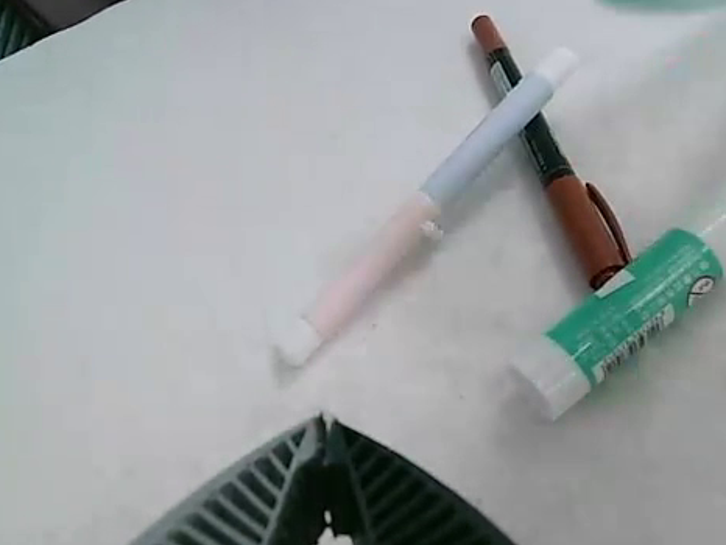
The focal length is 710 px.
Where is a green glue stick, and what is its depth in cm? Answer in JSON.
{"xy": [697, 254], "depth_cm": 18.2}
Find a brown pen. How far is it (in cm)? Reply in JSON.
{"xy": [589, 223], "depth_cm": 20.3}
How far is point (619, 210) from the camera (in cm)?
21.2
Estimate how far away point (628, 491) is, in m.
0.174
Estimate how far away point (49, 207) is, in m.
0.284
